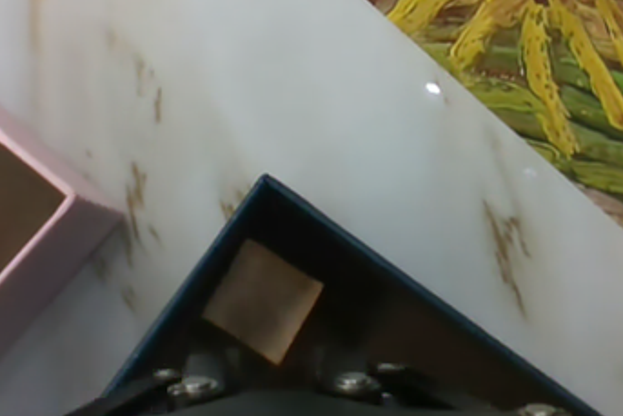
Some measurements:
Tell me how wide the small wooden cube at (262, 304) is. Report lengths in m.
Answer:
It measures about 0.032 m.
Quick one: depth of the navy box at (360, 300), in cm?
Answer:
Roughly 29.9 cm.
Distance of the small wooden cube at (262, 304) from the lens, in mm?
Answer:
Depth: 289 mm.
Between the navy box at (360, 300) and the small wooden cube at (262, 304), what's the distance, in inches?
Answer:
They're about 1.5 in apart.
